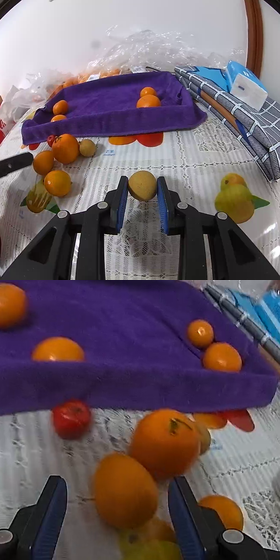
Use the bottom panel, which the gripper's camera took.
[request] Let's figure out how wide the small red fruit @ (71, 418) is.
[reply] About 2.3 centimetres
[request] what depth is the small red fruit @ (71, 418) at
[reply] About 15.6 centimetres
